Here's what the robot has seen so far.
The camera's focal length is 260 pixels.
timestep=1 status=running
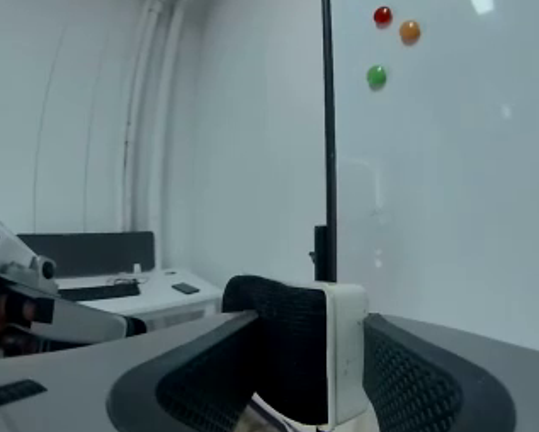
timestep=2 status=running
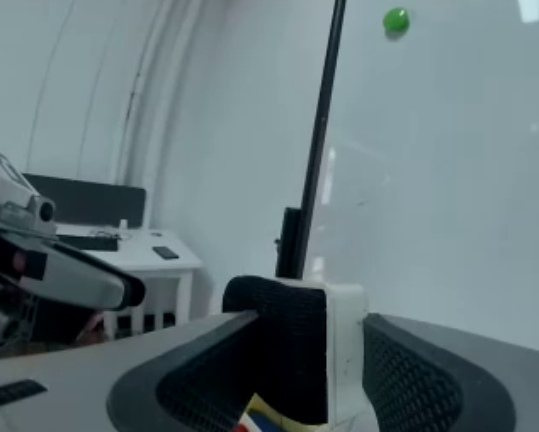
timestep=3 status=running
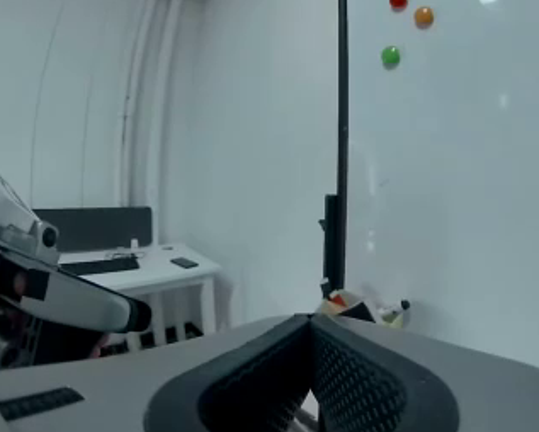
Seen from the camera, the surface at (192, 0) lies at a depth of 163.5 centimeters.
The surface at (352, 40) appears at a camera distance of 37.2 centimeters.
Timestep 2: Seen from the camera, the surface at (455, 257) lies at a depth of 16.9 centimeters.
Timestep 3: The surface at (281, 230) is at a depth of 108.9 centimeters.
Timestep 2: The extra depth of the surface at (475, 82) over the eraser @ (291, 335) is 4.4 centimeters.
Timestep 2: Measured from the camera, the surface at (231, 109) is 129.9 centimeters away.
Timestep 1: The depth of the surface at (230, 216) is 139.2 centimeters.
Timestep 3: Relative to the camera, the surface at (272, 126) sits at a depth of 109.9 centimeters.
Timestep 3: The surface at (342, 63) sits 39.2 centimeters from the camera.
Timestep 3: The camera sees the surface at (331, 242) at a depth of 43.3 centimeters.
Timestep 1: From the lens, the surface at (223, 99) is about 147.7 centimeters away.
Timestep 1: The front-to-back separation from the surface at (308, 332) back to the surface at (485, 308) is 12.0 centimeters.
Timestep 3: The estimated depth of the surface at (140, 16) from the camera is 143.1 centimeters.
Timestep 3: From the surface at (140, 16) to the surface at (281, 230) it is 175.6 centimeters.
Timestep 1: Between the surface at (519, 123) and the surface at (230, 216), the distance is 130.3 centimeters.
